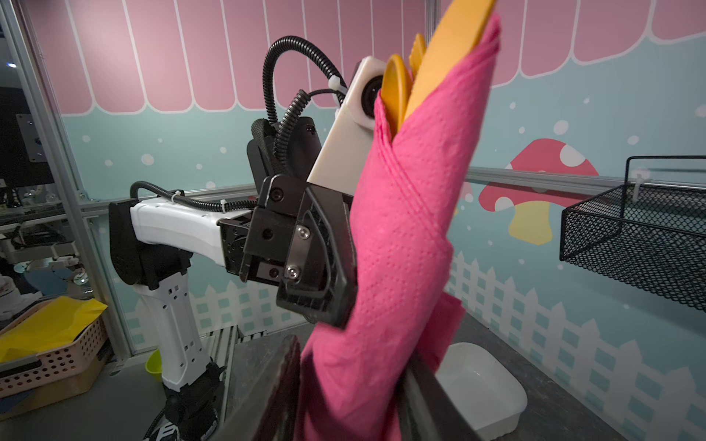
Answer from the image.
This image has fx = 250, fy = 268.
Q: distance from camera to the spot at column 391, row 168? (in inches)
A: 2.7
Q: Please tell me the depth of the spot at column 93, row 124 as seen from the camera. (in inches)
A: 23.4
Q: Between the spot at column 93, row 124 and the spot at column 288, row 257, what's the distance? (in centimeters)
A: 77.2
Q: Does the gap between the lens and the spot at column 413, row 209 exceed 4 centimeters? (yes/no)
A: yes
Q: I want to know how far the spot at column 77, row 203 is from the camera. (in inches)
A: 23.5
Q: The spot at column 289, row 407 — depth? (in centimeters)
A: 8.0
